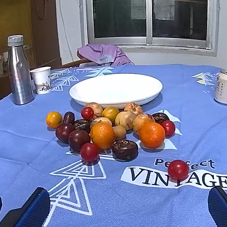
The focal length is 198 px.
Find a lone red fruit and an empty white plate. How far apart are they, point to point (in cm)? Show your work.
Lone red fruit: at (177, 169), depth ≈ 27.3 cm
Empty white plate: at (116, 90), depth ≈ 59.1 cm
Gap across the image ≈ 21.3 cm
Depth gap = 59.1 - 27.3 = 31.8 cm
Distance = sqrt(gap across the image^2 + depth gap^2) = sqrt(21.3^2 + 31.8^2) = 38.3 cm
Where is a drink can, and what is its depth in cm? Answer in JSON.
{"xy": [225, 87], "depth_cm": 48.5}
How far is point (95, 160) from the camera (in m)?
0.330
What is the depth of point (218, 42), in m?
1.431
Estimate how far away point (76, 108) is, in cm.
50.8
